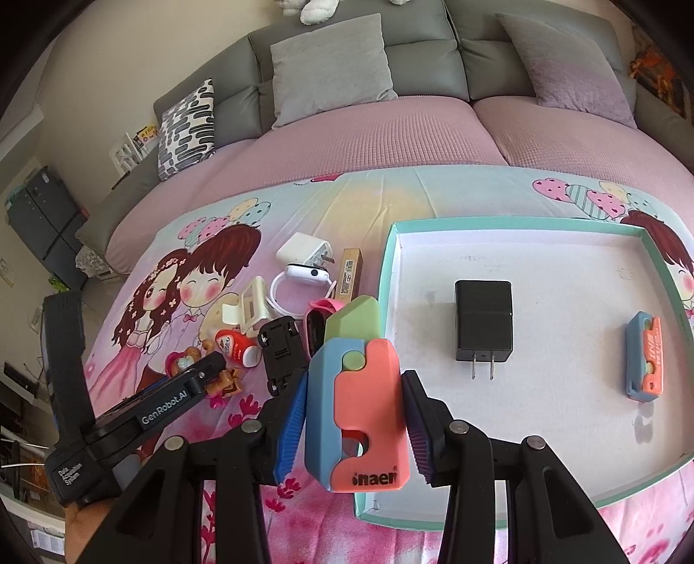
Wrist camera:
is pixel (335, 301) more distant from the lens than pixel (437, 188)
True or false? false
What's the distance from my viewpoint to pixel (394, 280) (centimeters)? 22.7
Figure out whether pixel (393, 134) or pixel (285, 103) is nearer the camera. pixel (393, 134)
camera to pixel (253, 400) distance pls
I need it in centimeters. 20.7
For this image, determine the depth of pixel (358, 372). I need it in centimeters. 11.0
